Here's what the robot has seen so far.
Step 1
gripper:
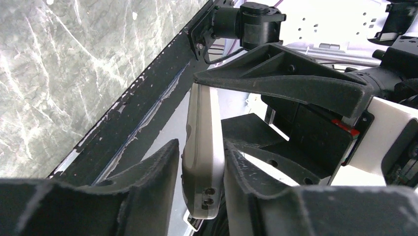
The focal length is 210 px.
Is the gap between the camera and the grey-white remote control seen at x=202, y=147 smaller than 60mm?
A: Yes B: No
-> B
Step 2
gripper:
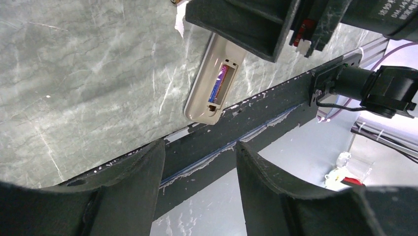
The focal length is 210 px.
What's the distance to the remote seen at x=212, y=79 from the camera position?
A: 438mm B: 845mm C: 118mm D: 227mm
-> D
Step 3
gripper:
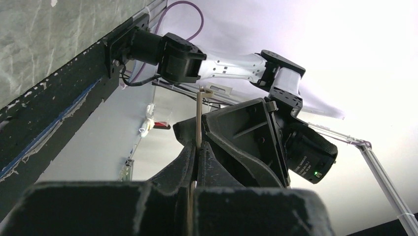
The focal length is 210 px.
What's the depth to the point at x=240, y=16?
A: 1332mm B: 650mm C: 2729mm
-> B
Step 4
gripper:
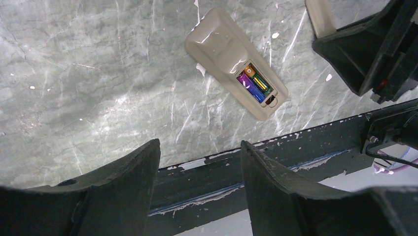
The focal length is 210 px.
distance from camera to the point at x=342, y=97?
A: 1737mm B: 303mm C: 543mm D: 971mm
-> B
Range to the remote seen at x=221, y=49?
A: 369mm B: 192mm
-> B
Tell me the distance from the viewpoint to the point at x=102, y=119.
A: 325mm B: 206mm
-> B
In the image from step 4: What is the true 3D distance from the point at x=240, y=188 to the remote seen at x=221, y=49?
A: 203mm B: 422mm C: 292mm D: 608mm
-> A
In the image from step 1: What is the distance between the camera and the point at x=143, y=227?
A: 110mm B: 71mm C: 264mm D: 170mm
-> B
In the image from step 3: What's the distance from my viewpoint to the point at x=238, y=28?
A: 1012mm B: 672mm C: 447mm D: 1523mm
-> B
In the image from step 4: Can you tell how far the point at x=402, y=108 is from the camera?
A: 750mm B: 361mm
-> B
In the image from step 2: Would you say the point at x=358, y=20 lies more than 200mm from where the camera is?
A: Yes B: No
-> B
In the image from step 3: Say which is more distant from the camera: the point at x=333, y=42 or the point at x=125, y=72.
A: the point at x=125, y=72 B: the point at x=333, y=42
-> B
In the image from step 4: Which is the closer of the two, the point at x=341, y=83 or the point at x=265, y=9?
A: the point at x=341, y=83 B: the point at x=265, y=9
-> B
